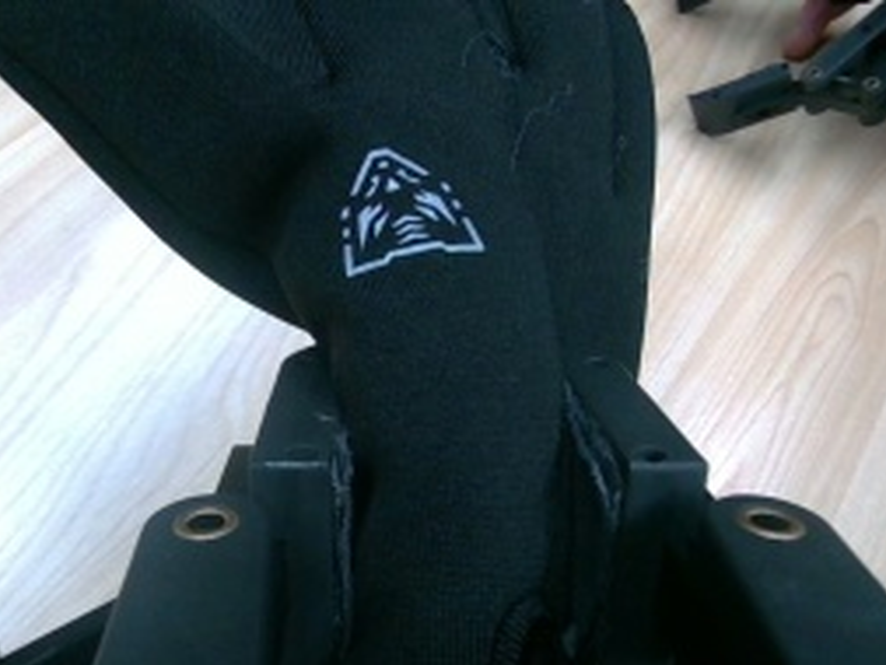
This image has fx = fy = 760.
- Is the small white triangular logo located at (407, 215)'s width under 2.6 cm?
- yes
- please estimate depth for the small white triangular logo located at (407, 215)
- Somewhere near 9.5 cm.
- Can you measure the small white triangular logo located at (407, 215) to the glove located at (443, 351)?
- 1.9 cm
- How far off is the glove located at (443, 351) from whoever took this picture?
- Looks like 9.0 cm.
